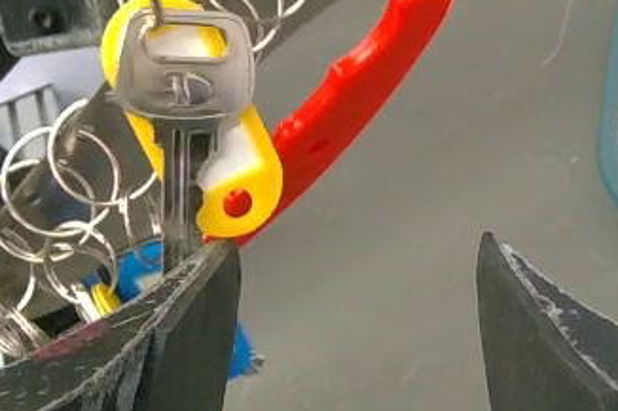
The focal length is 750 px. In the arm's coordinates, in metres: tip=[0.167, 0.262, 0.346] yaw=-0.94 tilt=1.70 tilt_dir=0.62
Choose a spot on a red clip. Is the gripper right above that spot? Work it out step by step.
Red clip: pixel (363, 80)
Where the gripper would land: below the picture
Gap right in the picture ≈ 0.000 m
Gap up in the picture ≈ 0.054 m
Picture right, in the arm's axes = (cos(yaw), sin(yaw)) = (cos(-0.94), sin(-0.94)) = (0.590, -0.808)
Picture up, in the arm's axes = (-sin(yaw), cos(yaw)) = (0.808, 0.590)
Move = gap right × picture right + gap up × picture up = 0.000 × (0.590, -0.808) + 0.054 × (0.808, 0.590) = (0.044, 0.032) m
New position = tip + move = (0.167, 0.262) + (0.044, 0.032) = (0.211, 0.294) m
Length of the move = √(0.044² + 0.032²) = 0.054 m
Lined up (within 0.02 m)? 0.054 ≥ 0.02, so no
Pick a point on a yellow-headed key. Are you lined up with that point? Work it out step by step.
Yellow-headed key: pixel (239, 180)
Where the gripper would land: below the picture
Gap right in the picture ≈ -0.020 m
Gap up in the picture ≈ 0.006 m
Picture right, in the arm's axes = (cos(yaw), sin(yaw)) = (cos(-0.94), sin(-0.94)) = (0.590, -0.808)
Picture up, in the arm's axes = (-sin(yaw), cos(yaw)) = (0.808, 0.590)
Move = gap right × picture right + gap up × picture up = -0.020 × (0.590, -0.808) + 0.006 × (0.808, 0.590) = (-0.007, 0.020) m
New position = tip + move = (0.167, 0.262) + (-0.007, 0.020) = (0.160, 0.282) m
Length of the move = √((-0.007)² + 0.020²) = 0.021 m
Lined up (within 0.02 m)? 0.021 ≥ 0.02, so no
